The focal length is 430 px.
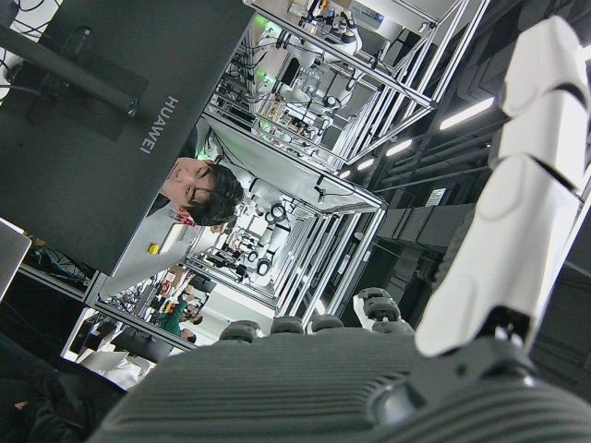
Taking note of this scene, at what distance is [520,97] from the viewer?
4.04 inches

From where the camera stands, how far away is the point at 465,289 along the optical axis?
83 mm

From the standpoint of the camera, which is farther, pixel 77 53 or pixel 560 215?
pixel 77 53

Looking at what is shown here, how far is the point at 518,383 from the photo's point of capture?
6.9cm

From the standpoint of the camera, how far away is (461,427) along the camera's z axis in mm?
69

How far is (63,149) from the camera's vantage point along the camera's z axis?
732 mm

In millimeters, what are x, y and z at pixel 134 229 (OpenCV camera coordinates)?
(-277, 8, 730)

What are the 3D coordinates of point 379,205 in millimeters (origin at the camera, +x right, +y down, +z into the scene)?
(460, -107, 2369)

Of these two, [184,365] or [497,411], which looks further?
[184,365]

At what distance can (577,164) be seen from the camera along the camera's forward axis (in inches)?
3.43

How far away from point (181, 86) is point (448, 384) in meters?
0.750

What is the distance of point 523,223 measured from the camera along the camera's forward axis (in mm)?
82

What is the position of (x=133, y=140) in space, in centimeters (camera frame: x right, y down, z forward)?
(-27.8, -14.3, 73.0)

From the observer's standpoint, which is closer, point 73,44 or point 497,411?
point 497,411

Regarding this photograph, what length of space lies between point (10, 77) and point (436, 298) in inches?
38.87

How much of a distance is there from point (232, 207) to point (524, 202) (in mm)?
1224

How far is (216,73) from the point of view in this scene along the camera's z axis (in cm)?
74.5

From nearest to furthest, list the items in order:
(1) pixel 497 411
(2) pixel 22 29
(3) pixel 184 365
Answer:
(1) pixel 497 411 < (3) pixel 184 365 < (2) pixel 22 29

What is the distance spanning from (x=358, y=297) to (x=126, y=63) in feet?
2.265

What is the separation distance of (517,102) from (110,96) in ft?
2.228

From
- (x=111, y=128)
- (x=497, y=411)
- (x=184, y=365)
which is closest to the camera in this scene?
(x=497, y=411)

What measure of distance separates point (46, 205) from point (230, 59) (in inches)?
15.93

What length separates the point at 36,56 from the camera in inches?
25.26
